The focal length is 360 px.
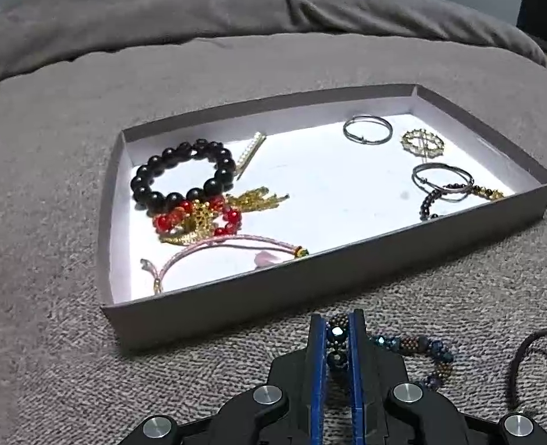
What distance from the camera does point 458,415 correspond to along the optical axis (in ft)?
0.21

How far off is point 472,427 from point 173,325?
0.13m

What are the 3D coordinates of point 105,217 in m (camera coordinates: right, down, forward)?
(-0.099, -0.004, 0.194)

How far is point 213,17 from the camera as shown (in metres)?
0.64

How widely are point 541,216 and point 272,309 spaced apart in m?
0.21

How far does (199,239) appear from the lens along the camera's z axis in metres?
0.21

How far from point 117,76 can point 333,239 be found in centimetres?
46.8

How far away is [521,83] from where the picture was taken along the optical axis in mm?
504

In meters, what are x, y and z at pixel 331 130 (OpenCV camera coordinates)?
(0.052, -0.086, 0.322)

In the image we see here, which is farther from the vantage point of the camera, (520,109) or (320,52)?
(320,52)

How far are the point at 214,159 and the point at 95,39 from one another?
0.57m

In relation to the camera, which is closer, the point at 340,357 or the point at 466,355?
the point at 340,357

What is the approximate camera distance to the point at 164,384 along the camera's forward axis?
14.3 cm

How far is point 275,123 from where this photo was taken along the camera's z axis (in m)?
0.32

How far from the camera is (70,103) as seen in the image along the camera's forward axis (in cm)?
42.4

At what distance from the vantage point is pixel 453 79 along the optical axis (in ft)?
1.55

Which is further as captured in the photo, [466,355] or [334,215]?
[334,215]
